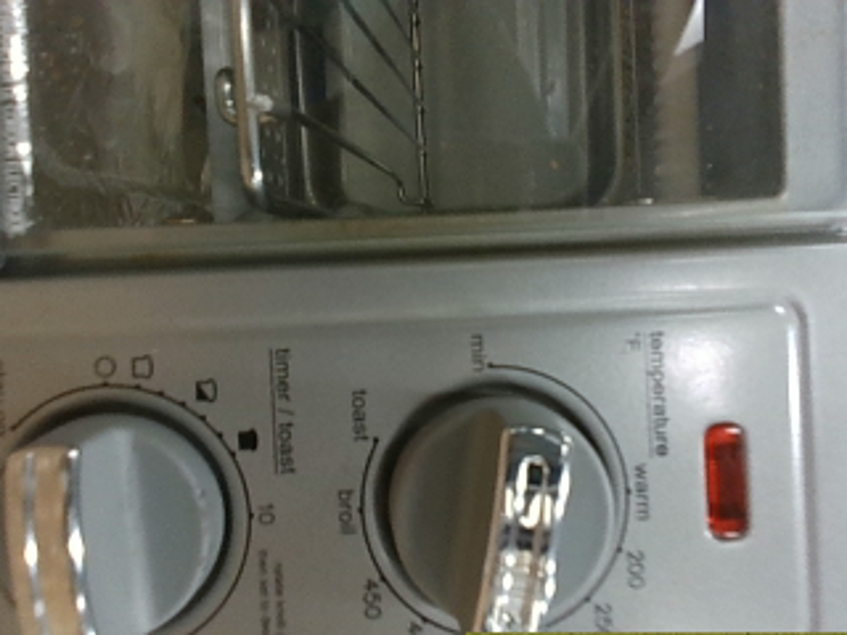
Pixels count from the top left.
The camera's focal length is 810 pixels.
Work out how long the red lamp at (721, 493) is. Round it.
2 centimeters
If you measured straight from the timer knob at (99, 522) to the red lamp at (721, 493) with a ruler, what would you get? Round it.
10 centimeters
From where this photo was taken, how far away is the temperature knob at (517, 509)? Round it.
11 centimeters
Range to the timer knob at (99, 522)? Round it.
12 centimeters
